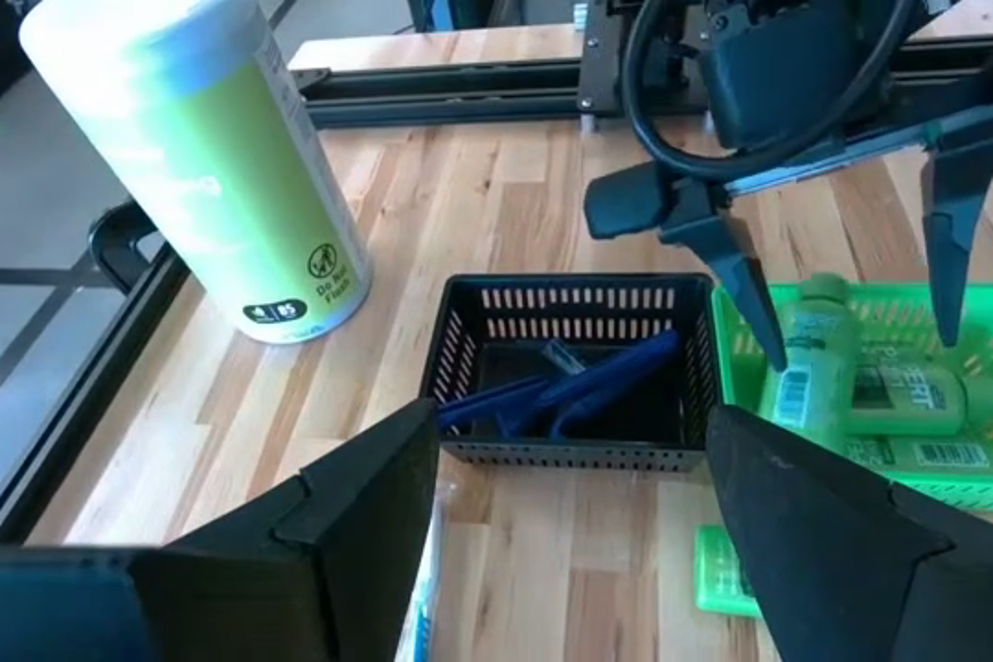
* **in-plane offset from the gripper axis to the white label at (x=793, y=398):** Right 0.12 m / down 0.07 m.
